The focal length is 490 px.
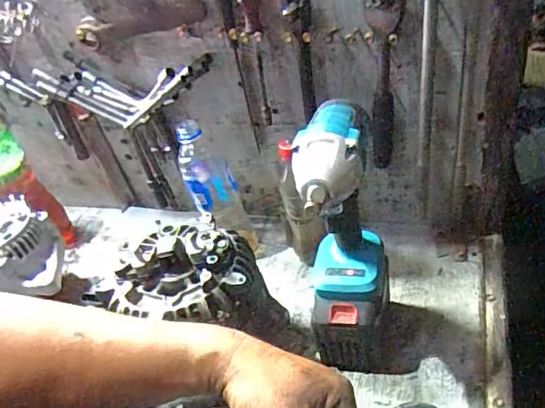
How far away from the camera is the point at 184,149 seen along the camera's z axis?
2.131ft

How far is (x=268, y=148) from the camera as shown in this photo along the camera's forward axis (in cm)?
73.0

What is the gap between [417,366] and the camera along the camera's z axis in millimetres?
545

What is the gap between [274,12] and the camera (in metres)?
0.565

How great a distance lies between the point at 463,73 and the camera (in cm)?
55.9

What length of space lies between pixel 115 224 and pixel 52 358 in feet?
1.636

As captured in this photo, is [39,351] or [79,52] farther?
[79,52]

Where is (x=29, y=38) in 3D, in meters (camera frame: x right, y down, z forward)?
(-0.312, -0.215, 0.702)

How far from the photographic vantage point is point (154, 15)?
63.6 cm

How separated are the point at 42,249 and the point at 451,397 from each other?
55.3 cm

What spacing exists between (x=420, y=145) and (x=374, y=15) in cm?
19.1

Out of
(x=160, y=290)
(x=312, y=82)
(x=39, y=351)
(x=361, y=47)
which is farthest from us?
(x=312, y=82)

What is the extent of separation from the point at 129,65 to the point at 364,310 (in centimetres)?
45.9

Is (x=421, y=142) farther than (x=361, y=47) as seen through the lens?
Yes

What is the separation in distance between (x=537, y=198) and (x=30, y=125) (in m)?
1.249

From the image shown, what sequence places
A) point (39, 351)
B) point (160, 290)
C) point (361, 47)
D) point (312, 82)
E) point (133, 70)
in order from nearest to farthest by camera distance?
point (39, 351) < point (160, 290) < point (361, 47) < point (312, 82) < point (133, 70)

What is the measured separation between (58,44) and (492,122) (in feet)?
1.913

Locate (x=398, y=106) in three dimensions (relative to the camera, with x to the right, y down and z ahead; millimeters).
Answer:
(163, -125, 620)

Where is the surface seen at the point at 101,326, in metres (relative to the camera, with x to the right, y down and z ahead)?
(-0.131, 0.097, 0.399)

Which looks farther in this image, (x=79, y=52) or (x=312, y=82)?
(x=79, y=52)

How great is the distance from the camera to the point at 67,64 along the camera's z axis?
715 millimetres

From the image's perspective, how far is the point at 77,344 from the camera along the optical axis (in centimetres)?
38.4

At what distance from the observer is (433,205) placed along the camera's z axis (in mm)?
687
